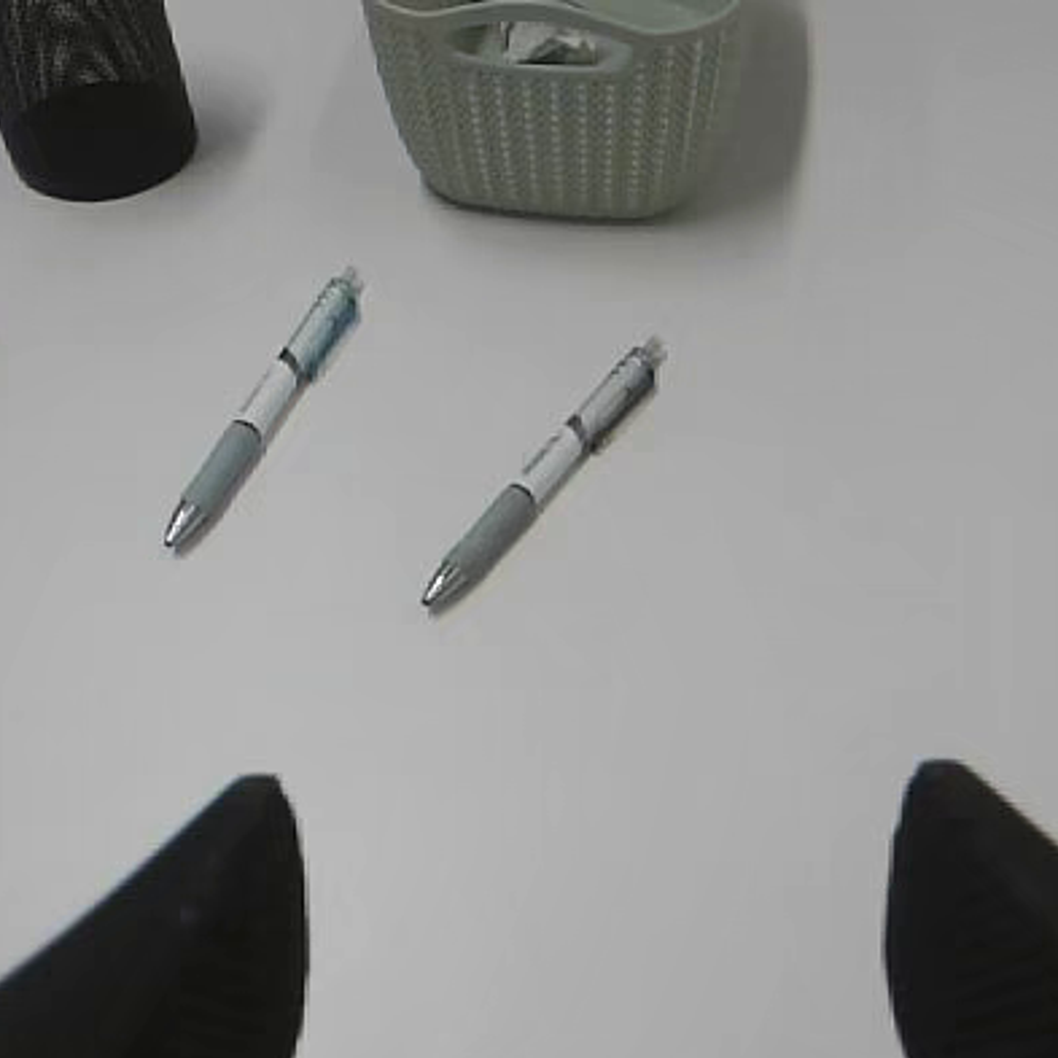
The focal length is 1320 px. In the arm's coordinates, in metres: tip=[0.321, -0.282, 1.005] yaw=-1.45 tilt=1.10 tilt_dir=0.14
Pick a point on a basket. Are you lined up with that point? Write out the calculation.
Basket: at (607, 141)
Spot straight below the gripper: below the image
Offset right in the image ≈ 0.004 m
Offset up in the image ≈ 0.398 m
Image right, in the arm's axes = (cos(yaw), sin(yaw)) = (cos(-1.45), sin(-1.45)) = (0.121, -0.993)
Image up, in the arm's axes = (-sin(yaw), cos(yaw)) = (0.993, 0.121)
Move = offset right * image right + offset up * image up = 0.004 * (0.121, -0.993) + 0.398 * (0.993, 0.121) = (0.396, 0.044) m
Target = tip + move = (0.321, -0.282) + (0.396, 0.044) = (0.717, -0.238) m
Length of the move = sqrt(0.396^2 + 0.044^2) = 0.398 m
Lined up (within 0.02 m)? 0.398 >= 0.02, so no
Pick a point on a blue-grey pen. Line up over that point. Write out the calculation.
Blue-grey pen: at (332, 310)
Spot straight below the gripper: below the image
Offset right in the image ≈ -0.101 m
Offset up in the image ≈ 0.346 m
Image right, in the arm's axes = (cos(yaw), sin(yaw)) = (cos(-1.45), sin(-1.45)) = (0.121, -0.993)
Image up, in the arm's axes = (-sin(yaw), cos(yaw)) = (0.993, 0.121)
Move = offset right * image right + offset up * image up = -0.101 * (0.121, -0.993) + 0.346 * (0.993, 0.121) = (0.331, 0.142) m
Target = tip + move = (0.321, -0.282) + (0.331, 0.142) = (0.652, -0.140) m
Length of the move = sqrt(0.331^2 + 0.142^2) = 0.360 m
Lined up already (within 0.02 m)? 0.360 >= 0.02, so no
